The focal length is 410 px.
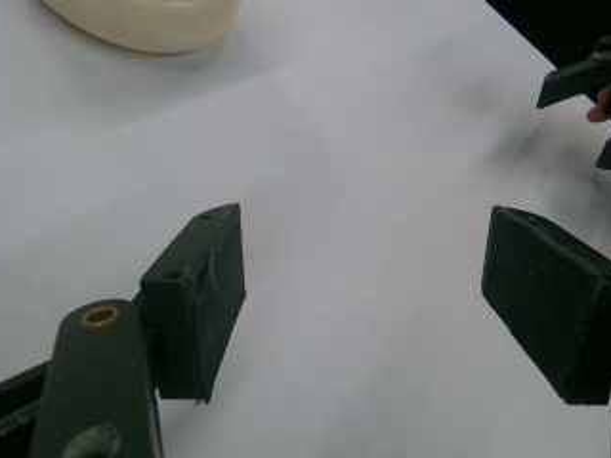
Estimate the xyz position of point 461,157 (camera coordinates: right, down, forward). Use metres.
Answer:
(0.108, -0.050, 0.282)

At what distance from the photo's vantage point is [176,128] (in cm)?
19.0

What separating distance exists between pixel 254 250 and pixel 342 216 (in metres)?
0.053

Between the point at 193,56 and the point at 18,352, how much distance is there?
161mm

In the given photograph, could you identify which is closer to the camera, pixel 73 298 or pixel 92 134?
pixel 73 298

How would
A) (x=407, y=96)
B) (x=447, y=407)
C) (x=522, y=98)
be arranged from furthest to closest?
(x=522, y=98) → (x=407, y=96) → (x=447, y=407)

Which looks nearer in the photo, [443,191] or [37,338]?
[37,338]

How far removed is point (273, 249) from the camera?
0.182 metres

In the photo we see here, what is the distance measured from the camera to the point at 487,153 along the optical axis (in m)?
0.300

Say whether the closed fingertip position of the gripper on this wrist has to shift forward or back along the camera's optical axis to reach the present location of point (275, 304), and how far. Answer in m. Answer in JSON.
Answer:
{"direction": "forward", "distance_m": 0.058}

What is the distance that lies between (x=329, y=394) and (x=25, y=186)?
0.444 feet

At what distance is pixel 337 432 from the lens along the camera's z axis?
155mm

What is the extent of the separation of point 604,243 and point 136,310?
1.149 ft

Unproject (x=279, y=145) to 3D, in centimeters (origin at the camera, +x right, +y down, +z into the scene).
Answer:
(-1.3, -4.3, 21.4)

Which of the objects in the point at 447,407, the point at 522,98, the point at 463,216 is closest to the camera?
the point at 447,407

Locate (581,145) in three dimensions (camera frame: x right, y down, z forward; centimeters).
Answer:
(26.0, -7.8, 37.6)

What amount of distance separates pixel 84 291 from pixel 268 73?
157 millimetres

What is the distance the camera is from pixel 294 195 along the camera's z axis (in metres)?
0.202

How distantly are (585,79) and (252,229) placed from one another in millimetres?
260

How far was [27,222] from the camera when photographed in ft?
0.474

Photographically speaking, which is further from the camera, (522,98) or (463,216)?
(522,98)

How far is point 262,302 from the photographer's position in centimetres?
16.8

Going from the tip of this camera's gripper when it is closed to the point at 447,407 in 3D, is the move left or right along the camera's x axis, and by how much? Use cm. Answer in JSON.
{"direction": "right", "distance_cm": 4.8}

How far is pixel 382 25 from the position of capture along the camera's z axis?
32.7 cm

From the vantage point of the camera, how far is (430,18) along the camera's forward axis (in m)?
0.372

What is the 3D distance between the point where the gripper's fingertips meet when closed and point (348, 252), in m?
0.087

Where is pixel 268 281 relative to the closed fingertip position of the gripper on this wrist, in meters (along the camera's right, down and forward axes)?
(-0.030, 0.015, 0.061)
